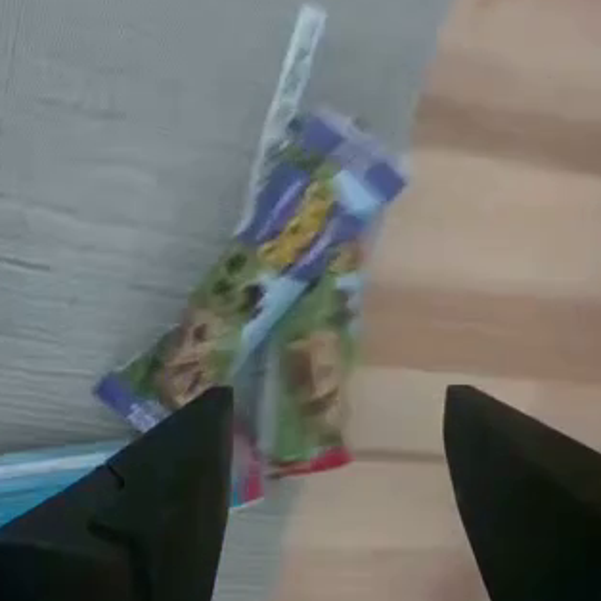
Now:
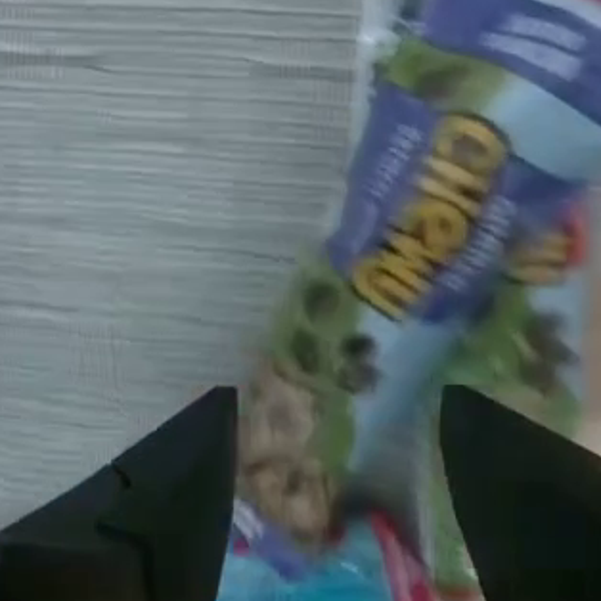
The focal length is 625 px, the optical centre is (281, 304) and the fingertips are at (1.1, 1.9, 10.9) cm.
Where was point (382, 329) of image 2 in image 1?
[266, 282]
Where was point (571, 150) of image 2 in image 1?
[362, 205]
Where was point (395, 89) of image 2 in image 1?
[293, 161]
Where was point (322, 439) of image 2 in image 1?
[220, 345]
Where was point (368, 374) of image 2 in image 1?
[254, 309]
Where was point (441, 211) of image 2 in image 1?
[306, 219]
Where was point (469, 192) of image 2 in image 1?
[316, 216]
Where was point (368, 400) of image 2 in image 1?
[251, 324]
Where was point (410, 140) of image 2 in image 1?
[297, 185]
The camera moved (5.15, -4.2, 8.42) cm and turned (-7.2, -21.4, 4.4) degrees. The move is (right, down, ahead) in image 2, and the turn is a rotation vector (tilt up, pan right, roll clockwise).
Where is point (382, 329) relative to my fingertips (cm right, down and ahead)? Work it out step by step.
Same point in image 1: (266, 282)
Lens distortion: small
With the camera's turn undone = (266, 282) rotated by (7.2, 21.4, -4.4) degrees = (505, 190)
Parallax in y = 190 - 329 = -139 px
Pixels from centre = 190 - 304 = -114 px
Depth = (focal length * move down - pixels from centre * move ahead) / parallax = (625 * (-4.2) - (-114) * 8.42) / (-139) = (-2625 - (-959.88)) / (-139) = -1665.12 / (-139) = 12.0 cm
Right of the camera = (x - centre x) * depth / focal length = (382 - 281) * 12.0 / 625 = 1.9 cm
Down from the camera = (y - centre y) * depth / focal length = (329 - 304) * 12.0 / 625 = 0.5 cm
From the fingertips = (right, down, depth) - fingertips = (1.9, 0.5, 12.0) - (1.1, 1.9, 10.9) = (0.8, -1.4, 1.1) cm
Between the fingers? maybe
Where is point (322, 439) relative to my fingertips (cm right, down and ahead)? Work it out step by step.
Same point in image 1: (220, 345)
Lens distortion: small
With the camera's turn undone = (220, 345) rotated by (7.2, 21.4, -4.4) degrees = (459, 261)
Parallax in y = 261 - 439 = -178 px
Pixels from centre = 261 - 304 = -43 px
Depth = (focal length * move down - pixels from centre * move ahead) / parallax = (625 * (-4.2) - (-43) * 8.42) / (-178) = (-2625 - (-362.06)) / (-178) = -2262.94 / (-178) = 12.7 cm
Right of the camera = (x - centre x) * depth / focal length = (322 - 281) * 12.7 / 625 = 0.8 cm
Down from the camera = (y - centre y) * depth / focal length = (439 - 304) * 12.7 / 625 = 2.7 cm
From the fingertips = (right, down, depth) - fingertips = (0.8, 2.7, 12.7) - (1.1, 1.9, 10.9) = (-0.3, 0.8, 1.8) cm
Between the fingers? maybe
